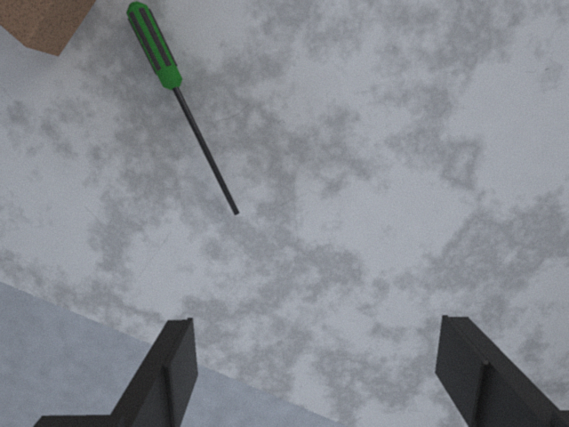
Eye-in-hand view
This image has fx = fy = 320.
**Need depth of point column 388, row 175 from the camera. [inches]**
I'd say 7.7 in.

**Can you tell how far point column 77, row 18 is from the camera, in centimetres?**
Its depth is about 17.0 cm.

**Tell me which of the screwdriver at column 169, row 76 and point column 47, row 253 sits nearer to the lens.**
The screwdriver at column 169, row 76 is nearer the lens.

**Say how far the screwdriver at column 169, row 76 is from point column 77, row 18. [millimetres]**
My estimate is 56 mm.

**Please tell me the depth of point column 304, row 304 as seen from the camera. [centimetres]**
Close to 22.0 cm.

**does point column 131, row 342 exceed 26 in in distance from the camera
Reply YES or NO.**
YES

